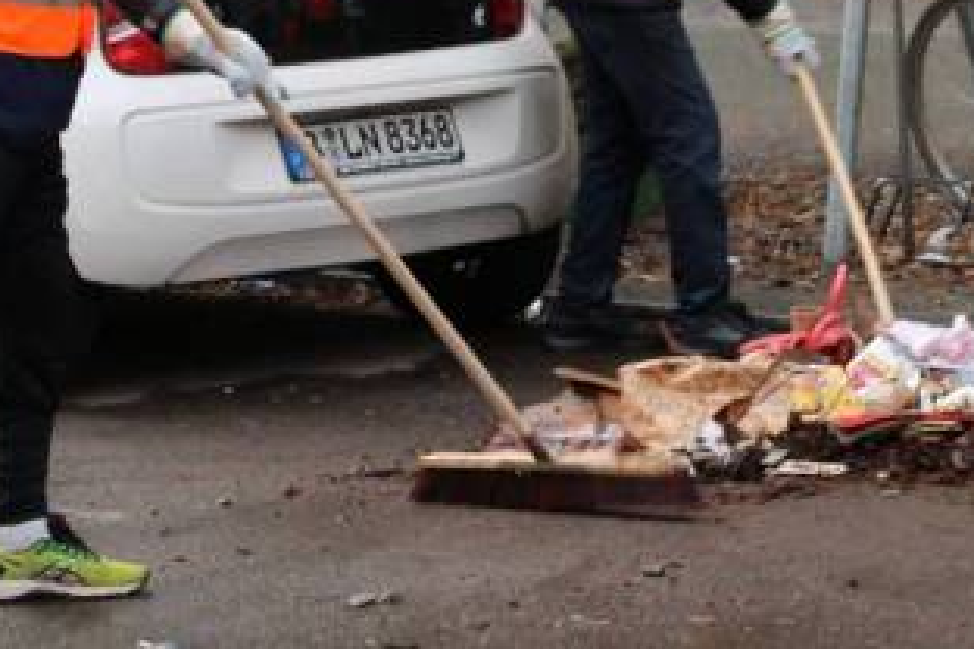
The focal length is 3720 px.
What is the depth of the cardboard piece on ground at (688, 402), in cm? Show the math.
Endpoints: (617, 372), (768, 372)
Actual size ≈ 32.4 cm
Apparent size = 768 - 617 = 151 px
Depth = focal length * actual size / apparent size = 3720 * 32.4 / 151 = 798.2 cm
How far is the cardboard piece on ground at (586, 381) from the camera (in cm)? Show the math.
Endpoints: (551, 372), (621, 389)
Actual size ≈ 15.4 cm
Apparent size = sqrt((621 - 551)^2 + (389 - 372)^2) = 72 px
Depth = focal length * actual size / apparent size = 3720 * 15.4 / 72 = 795.7 cm
